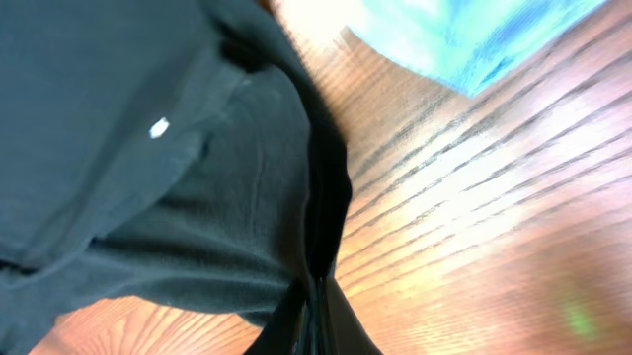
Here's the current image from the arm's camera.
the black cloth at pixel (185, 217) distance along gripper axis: 0.09 m
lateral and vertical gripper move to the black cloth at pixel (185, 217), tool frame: left by 0.08 m, down by 0.03 m
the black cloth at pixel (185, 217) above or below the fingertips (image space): above
